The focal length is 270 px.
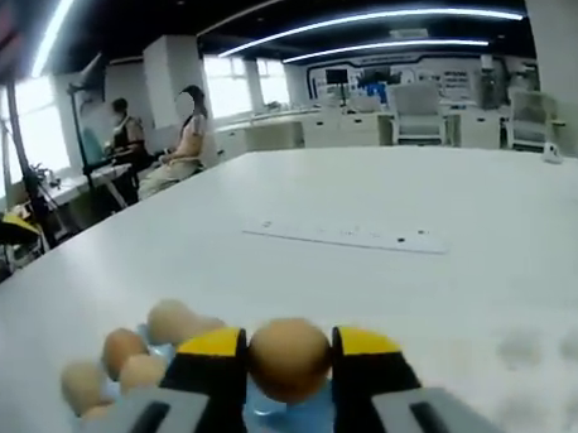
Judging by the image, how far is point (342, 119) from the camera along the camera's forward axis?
2286 millimetres

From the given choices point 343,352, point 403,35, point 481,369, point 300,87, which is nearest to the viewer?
point 343,352

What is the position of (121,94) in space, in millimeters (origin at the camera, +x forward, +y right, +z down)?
(3660, -2991, -2145)

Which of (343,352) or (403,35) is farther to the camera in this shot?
(403,35)

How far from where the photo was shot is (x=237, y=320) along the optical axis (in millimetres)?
224

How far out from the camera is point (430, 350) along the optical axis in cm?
15.5

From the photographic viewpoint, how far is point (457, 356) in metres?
0.141

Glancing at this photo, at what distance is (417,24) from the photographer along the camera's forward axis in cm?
404.0

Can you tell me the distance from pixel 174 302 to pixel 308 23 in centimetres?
501.2

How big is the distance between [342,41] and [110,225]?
6.077 metres

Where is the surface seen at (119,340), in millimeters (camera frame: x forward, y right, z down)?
(145, -120, 89)

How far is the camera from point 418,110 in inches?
74.98

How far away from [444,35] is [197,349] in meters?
6.558

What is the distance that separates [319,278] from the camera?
0.867 feet

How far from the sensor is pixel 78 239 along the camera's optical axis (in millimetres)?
474

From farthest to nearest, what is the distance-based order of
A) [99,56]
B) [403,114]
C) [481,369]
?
[403,114], [99,56], [481,369]

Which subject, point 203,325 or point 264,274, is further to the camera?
point 264,274

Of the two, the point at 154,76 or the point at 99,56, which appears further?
the point at 154,76

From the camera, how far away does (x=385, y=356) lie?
0.076 metres

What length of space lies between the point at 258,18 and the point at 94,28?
2.667 metres

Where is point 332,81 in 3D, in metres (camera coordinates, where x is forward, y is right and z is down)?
(4.841, 0.888, -2.739)

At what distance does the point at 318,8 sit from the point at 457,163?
14.038 ft

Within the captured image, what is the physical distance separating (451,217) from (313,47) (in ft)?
20.359
